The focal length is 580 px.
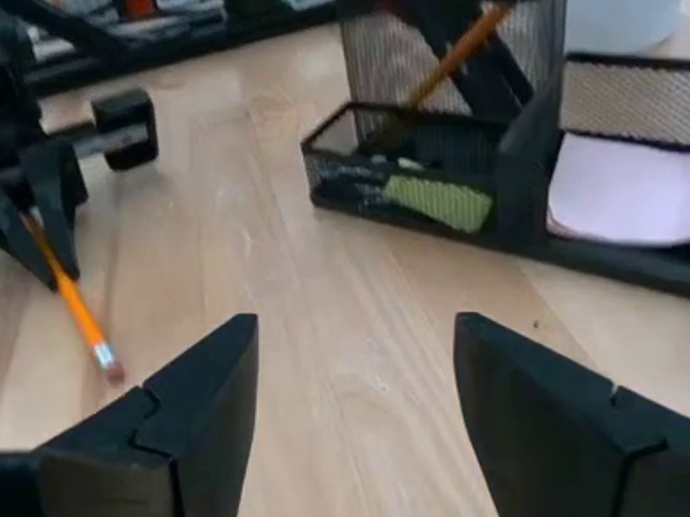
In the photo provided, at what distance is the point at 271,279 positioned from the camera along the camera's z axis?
28.0 centimetres

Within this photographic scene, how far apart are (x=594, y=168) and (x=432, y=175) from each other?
0.289ft

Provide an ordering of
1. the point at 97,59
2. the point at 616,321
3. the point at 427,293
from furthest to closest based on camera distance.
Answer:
the point at 97,59
the point at 427,293
the point at 616,321

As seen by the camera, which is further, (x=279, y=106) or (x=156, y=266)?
(x=279, y=106)

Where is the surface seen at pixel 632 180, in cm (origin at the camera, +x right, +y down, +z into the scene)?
(13.7, -3.8, 28.7)

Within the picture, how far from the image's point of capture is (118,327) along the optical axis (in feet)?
0.88

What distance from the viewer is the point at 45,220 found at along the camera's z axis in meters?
0.30

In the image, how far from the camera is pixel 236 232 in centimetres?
31.2

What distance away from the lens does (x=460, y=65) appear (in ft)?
0.92

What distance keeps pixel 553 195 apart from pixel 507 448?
22.1 cm

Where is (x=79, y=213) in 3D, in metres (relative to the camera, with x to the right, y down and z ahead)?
(-0.170, -0.029, 0.353)

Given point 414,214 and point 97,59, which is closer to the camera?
point 414,214

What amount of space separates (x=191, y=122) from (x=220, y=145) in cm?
5.2

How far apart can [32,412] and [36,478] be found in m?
0.24

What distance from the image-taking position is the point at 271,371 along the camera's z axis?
23.6 cm

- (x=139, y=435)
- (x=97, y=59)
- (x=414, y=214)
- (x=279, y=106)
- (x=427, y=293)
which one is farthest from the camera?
(x=97, y=59)

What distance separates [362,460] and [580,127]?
8.60 inches

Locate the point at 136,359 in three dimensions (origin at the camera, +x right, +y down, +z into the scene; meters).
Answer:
(-0.093, 0.045, 0.250)

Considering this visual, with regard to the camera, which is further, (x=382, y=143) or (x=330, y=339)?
(x=382, y=143)

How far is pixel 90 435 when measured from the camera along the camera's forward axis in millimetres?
60

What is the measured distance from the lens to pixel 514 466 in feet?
0.28

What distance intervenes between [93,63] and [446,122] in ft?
1.22

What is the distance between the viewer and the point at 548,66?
28.5cm
